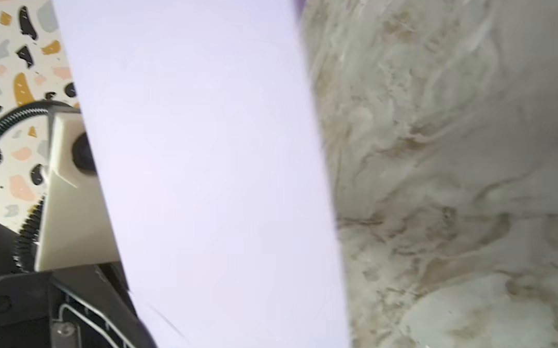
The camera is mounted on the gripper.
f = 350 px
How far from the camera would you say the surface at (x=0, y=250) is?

19.4 cm

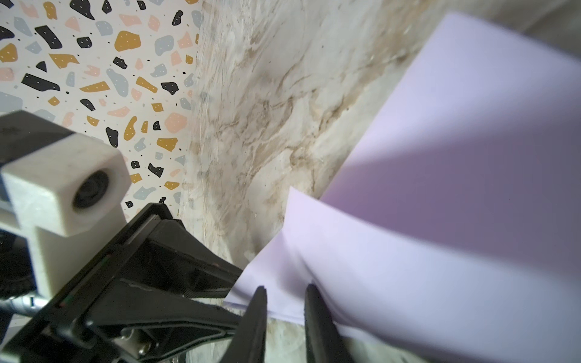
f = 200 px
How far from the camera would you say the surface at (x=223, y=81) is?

27.5 cm

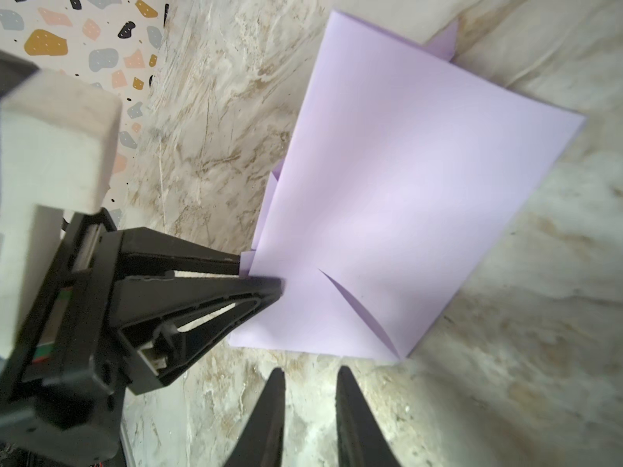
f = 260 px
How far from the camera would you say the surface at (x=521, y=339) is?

8.7 cm

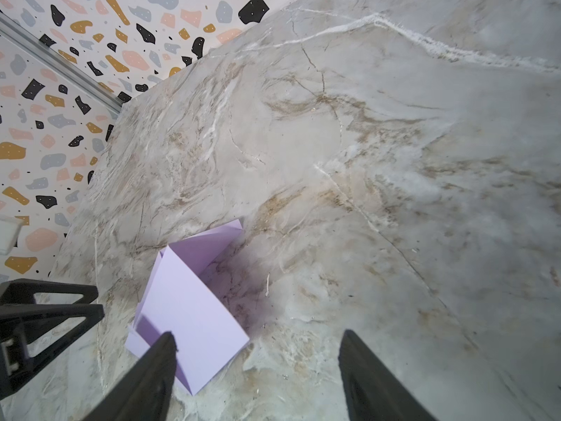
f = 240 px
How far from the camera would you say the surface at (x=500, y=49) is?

19.3 cm

